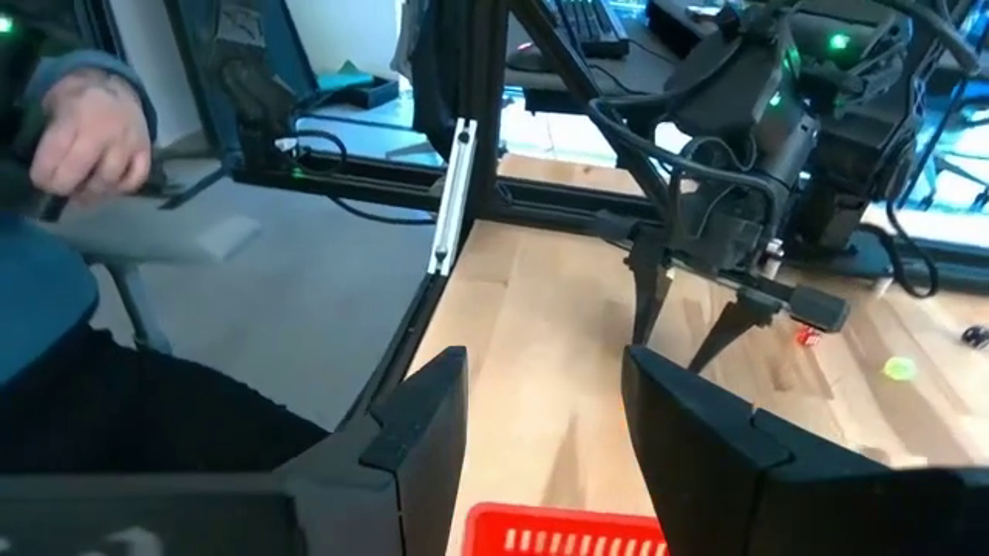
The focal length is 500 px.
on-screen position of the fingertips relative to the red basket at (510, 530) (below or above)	above
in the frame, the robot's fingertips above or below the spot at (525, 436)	above
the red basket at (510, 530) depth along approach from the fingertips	0.080 m
